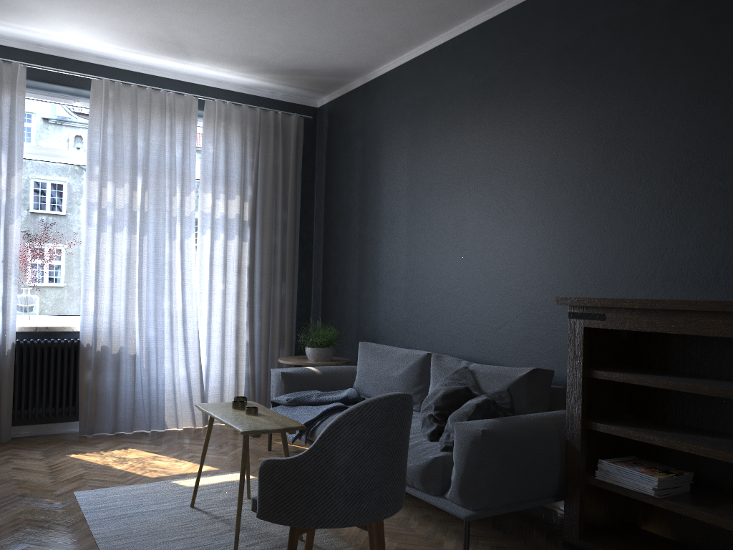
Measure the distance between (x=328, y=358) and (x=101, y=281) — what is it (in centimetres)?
186

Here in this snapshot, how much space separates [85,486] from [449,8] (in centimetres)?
366

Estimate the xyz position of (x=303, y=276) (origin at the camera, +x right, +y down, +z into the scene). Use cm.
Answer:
(-60, -9, 607)

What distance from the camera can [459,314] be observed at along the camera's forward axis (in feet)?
13.9

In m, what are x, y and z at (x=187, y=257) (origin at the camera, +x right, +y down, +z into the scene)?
(-1.49, -0.23, 5.26)

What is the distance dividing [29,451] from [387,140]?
3471mm

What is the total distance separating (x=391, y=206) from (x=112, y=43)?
2.45m

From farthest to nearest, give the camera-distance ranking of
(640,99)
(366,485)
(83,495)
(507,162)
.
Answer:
(507,162)
(83,495)
(640,99)
(366,485)

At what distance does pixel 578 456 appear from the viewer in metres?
2.86

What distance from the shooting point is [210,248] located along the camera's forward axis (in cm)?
539

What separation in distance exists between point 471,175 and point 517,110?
525 mm

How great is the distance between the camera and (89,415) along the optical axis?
4.89 m

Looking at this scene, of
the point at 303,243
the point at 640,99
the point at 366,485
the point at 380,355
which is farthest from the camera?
the point at 303,243

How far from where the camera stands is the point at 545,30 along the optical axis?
367cm

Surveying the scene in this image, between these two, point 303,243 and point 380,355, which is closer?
point 380,355

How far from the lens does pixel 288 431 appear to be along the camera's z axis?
2.86 m

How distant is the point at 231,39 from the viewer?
4.66 m

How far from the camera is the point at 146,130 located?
5.11m

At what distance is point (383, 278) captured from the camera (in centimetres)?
506

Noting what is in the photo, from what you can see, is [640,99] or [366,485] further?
[640,99]

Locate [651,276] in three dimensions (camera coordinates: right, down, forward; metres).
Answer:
(1.36, -0.04, 3.04)

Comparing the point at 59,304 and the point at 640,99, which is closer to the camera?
the point at 640,99

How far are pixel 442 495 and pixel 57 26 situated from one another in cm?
412
